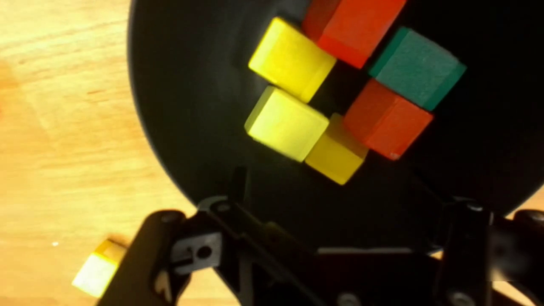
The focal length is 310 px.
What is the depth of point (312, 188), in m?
0.186
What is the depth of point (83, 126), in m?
0.213
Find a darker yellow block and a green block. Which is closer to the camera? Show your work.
Darker yellow block: at (337, 154), depth ~ 17.3 cm
Green block: at (418, 68), depth ~ 14.8 cm
Depths: 14.8 < 17.3
Answer: green block
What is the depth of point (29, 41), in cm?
19.0
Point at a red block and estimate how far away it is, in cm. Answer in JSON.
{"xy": [357, 25], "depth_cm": 13.6}
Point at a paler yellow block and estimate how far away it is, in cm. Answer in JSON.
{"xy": [287, 123], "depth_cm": 16.6}
